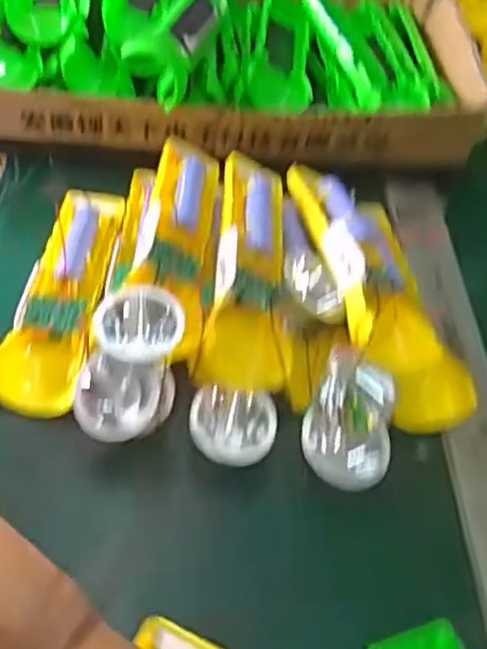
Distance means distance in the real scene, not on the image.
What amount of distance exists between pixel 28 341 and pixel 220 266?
11.6cm

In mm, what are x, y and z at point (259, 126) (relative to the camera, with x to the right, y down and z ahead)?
(12, -141, 453)

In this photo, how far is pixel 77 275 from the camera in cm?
39.0

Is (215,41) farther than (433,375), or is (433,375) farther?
(215,41)

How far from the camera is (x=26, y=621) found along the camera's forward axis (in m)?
0.212

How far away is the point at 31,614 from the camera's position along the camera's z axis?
213 mm

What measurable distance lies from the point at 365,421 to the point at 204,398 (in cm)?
8.3

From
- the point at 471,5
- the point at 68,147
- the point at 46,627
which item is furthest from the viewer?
the point at 471,5

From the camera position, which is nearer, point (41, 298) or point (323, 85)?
point (41, 298)

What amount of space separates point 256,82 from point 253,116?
1.25 inches

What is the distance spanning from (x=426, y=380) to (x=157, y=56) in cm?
28.1

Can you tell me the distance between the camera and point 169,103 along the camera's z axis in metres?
0.437

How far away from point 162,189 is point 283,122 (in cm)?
11.2

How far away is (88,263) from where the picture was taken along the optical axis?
15.69 inches

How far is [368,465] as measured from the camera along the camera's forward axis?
13.75 inches

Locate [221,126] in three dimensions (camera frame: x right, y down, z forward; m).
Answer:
(-0.015, -0.143, 0.456)

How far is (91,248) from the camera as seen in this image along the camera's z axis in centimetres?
40.4

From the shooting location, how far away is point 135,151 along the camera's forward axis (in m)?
0.470

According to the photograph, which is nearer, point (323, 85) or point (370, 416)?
point (370, 416)

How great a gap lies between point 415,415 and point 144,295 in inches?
6.47

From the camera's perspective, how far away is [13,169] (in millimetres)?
482

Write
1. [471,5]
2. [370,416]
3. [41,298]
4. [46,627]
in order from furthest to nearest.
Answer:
[471,5]
[41,298]
[370,416]
[46,627]

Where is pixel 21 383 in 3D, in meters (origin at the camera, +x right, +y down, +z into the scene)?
(-0.122, 0.032, 0.355)
